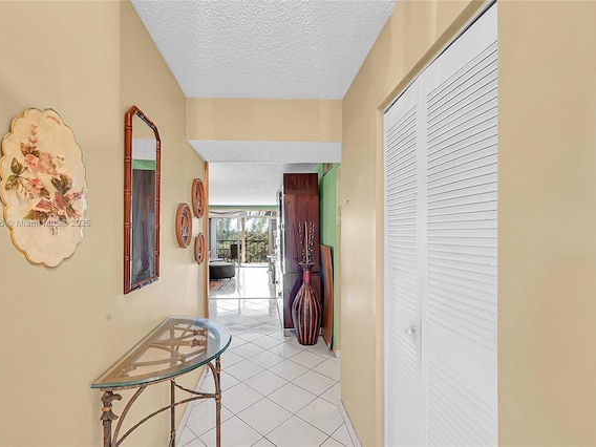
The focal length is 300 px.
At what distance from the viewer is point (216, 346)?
1.37 meters

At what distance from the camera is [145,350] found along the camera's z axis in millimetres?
1351

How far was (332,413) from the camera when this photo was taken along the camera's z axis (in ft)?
7.75

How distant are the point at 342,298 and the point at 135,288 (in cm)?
156

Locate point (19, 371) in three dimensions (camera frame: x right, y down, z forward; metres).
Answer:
(-0.70, 0.37, 0.74)

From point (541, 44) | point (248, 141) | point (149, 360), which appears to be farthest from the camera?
point (248, 141)

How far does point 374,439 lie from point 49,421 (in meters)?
1.54

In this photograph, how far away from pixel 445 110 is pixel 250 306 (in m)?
5.14

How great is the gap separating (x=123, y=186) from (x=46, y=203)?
1.55 ft

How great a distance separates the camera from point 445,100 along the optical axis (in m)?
1.09

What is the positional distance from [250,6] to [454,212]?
1.23m

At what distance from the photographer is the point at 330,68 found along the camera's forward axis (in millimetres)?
1875

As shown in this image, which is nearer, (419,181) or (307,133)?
(419,181)

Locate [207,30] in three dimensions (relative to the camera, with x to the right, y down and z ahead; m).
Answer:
(-0.45, -0.96, 1.49)

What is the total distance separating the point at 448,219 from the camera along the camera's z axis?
1.06 metres

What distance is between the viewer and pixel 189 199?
2.38 metres

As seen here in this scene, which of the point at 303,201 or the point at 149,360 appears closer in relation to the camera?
the point at 149,360

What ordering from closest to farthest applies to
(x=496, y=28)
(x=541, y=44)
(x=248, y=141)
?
(x=541, y=44) < (x=496, y=28) < (x=248, y=141)

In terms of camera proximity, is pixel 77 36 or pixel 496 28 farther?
pixel 77 36

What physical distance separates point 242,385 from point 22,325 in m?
2.36

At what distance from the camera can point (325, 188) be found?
13.3 feet

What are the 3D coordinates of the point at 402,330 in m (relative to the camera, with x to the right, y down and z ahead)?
(0.49, 0.50, 1.43)

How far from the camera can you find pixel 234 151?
8.33 ft
